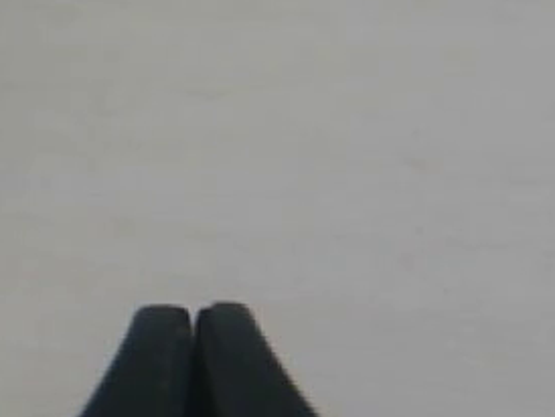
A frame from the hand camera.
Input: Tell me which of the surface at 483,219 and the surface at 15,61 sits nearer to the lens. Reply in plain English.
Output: Of the surface at 483,219 and the surface at 15,61, nearest the camera position is the surface at 483,219.
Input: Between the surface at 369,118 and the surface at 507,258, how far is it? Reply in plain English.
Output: Going straight from the surface at 507,258 to the surface at 369,118 covers 83 mm.
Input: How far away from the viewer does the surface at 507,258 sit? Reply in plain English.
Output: The depth of the surface at 507,258 is 399 mm.
